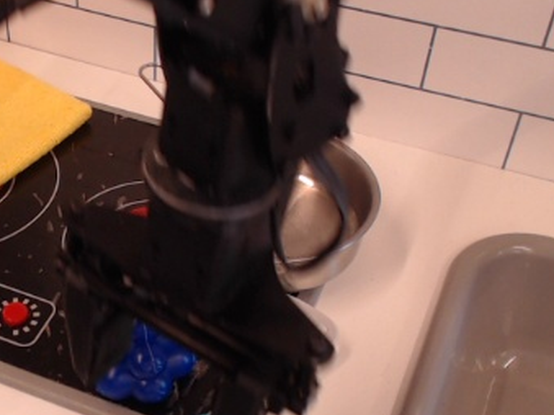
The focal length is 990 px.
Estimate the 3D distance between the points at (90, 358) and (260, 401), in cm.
7.1
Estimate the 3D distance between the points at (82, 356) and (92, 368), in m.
0.006
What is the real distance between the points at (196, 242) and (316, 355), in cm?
5.0
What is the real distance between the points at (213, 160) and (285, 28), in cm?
4.9
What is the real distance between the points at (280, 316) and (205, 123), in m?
0.075
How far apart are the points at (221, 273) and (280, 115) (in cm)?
6.2
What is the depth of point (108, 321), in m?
0.353
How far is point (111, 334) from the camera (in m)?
0.361
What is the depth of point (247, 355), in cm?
32.3
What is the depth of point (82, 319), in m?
0.346
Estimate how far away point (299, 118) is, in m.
0.265
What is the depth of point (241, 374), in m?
0.313
